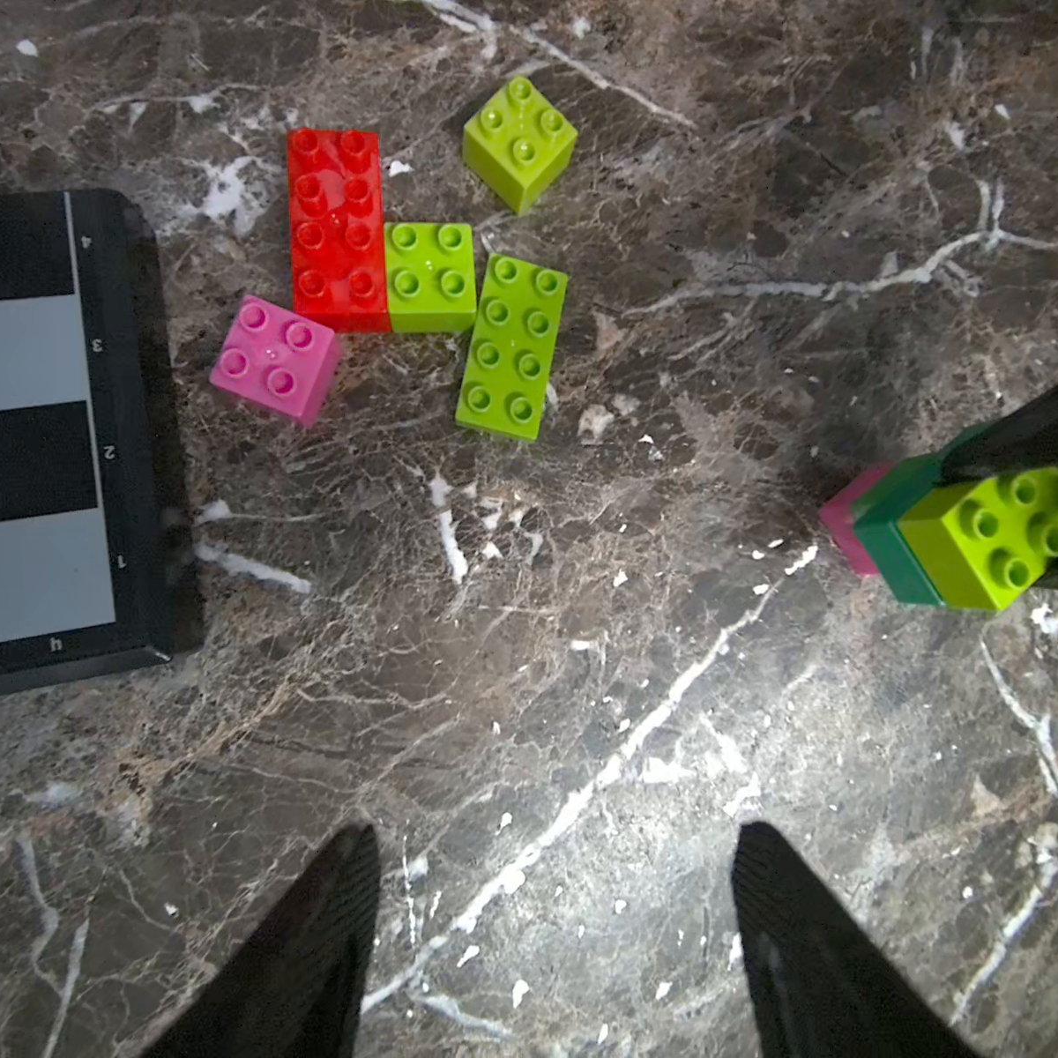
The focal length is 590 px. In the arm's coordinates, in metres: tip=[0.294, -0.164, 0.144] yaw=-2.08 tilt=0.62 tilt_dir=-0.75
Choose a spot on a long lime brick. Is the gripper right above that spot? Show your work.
Long lime brick: at (510, 346)
Where the gripper would land: (487, 707)
Offset right in the image ≈ 0.006 m
Offset up in the image ≈ 0.127 m
Image right, in the arm's axes = (cos(yaw), sin(yaw)) = (cos(-2.08), sin(-2.08)) = (-0.487, -0.873)
Image up, in the arm's axes = (-sin(yaw), cos(yaw)) = (0.873, -0.487)
Move = offset right · image right + offset up · image up = 0.006 · (-0.487, -0.873) + 0.127 · (0.873, -0.487) = (0.108, -0.067) m
Goal = tip + move = (0.294, -0.164) + (0.108, -0.067) = (0.402, -0.231) m
Distance to move = √(0.108² + (-0.067)²) = 0.127 m
Lined up (within 0.02 m)? 0.127 ≥ 0.02, so no
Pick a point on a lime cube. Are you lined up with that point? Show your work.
Lime cube: at (518, 138)
Where the gripper would land: (487, 707)
Offset right in the image ≈ 0.007 m
Offset up in the image ≈ 0.196 m
Image right, in the arm's axes = (cos(yaw), sin(yaw)) = (cos(-2.08), sin(-2.08)) = (-0.487, -0.873)
Image up, in the arm's axes = (-sin(yaw), cos(yaw)) = (0.873, -0.487)
Move = offset right · image right + offset up · image up = 0.007 · (-0.487, -0.873) + 0.196 · (0.873, -0.487) = (0.168, -0.102) m
Goal = tip + move = (0.294, -0.164) + (0.168, -0.102) = (0.462, -0.266) m
Distance to move = √(0.168² + (-0.102)²) = 0.197 m
Lined up (within 0.02 m)? 0.197 ≥ 0.02, so no
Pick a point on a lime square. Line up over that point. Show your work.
Lime square: at (430, 275)
Where the gripper would land: (487, 707)
Offset right in the image ≈ -0.023 m
Offset up in the image ≈ 0.146 m
Image right, in the arm's axes = (cos(yaw), sin(yaw)) = (cos(-2.08), sin(-2.08)) = (-0.487, -0.873)
Image up, in the arm's axes = (-sin(yaw), cos(yaw)) = (0.873, -0.487)
Move = offset right · image right + offset up · image up = -0.023 · (-0.487, -0.873) + 0.146 · (0.873, -0.487) = (0.139, -0.051) m
Goal = tip + move = (0.294, -0.164) + (0.139, -0.051) = (0.433, -0.215) m
Distance to move = √(0.139² + (-0.051)²) = 0.148 m
Lined up to begin with (within 0.02 m)? 0.148 ≥ 0.02, so no
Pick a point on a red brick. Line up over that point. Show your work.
Red brick: at (338, 231)
Where the gripper would land: (487, 707)
Offset right in the image ≈ -0.056 m
Offset up in the image ≈ 0.158 m
Image right, in the arm's axes = (cos(yaw), sin(yaw)) = (cos(-2.08), sin(-2.08)) = (-0.487, -0.873)
Image up, in the arm's axes = (-sin(yaw), cos(yaw)) = (0.873, -0.487)
Move = offset right · image right + offset up · image up = -0.056 · (-0.487, -0.873) + 0.158 · (0.873, -0.487) = (0.165, -0.028) m
Goal = tip + move = (0.294, -0.164) + (0.165, -0.028) = (0.459, -0.192) m
Distance to move = √(0.165² + (-0.028)²) = 0.167 m
Lined up to begin with (within 0.02 m)? 0.167 ≥ 0.02, so no
